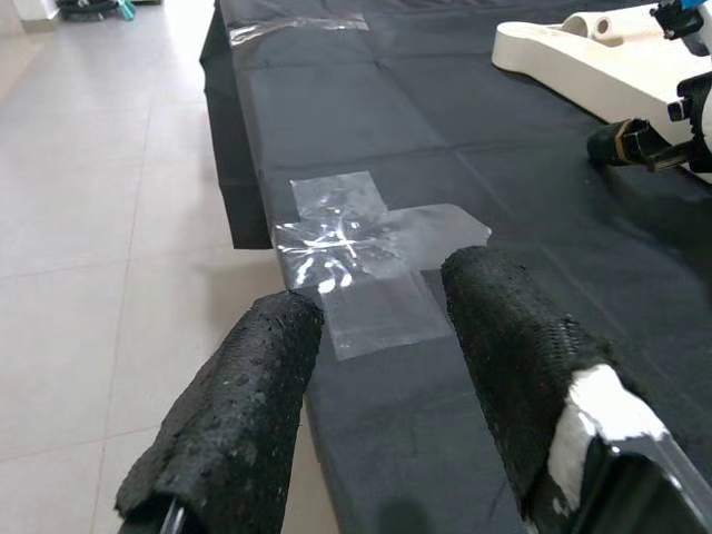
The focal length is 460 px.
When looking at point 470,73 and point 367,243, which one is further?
point 470,73

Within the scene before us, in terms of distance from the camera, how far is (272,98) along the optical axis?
395 mm

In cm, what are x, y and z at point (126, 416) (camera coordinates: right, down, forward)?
(-43.8, 28.4, 84.0)

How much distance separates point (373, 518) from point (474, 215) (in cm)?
17.9

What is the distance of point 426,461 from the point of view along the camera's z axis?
16.3 centimetres

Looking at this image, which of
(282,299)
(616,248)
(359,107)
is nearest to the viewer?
(282,299)

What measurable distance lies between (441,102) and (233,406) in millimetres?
374

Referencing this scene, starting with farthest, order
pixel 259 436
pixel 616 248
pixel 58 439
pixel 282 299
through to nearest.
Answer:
pixel 58 439 → pixel 616 248 → pixel 282 299 → pixel 259 436

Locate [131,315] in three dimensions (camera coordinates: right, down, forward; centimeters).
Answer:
(-51.3, 11.3, 101.0)

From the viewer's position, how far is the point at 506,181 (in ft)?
0.98

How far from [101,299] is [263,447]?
1.14 meters

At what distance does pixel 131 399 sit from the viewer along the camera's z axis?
0.86 m

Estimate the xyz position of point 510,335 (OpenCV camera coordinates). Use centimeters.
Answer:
(2.3, 1.1, 7.0)

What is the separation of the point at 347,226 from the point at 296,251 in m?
0.04

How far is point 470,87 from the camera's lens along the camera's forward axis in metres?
0.41

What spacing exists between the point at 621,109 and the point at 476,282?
36.0 centimetres

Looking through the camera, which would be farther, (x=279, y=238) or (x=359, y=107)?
(x=359, y=107)

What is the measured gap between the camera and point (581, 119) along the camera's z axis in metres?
0.36

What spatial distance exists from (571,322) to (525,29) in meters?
0.47

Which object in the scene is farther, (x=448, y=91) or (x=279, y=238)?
(x=448, y=91)

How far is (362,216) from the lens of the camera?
271mm

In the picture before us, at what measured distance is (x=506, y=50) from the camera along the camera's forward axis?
443mm

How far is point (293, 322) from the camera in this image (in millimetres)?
84
